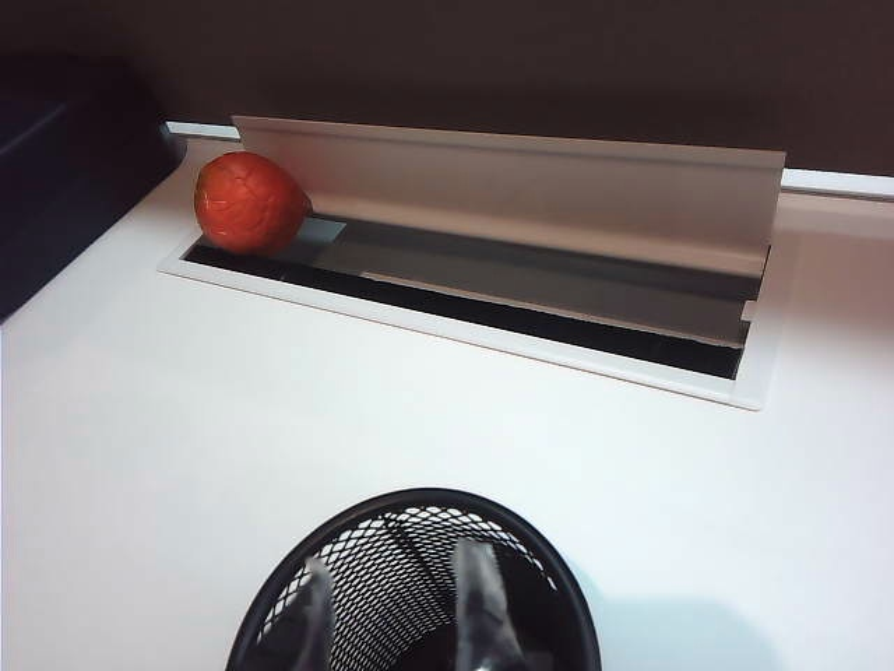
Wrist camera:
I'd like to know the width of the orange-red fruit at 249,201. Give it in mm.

approx. 77 millimetres

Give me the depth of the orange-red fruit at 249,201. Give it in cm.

approx. 42.9 centimetres

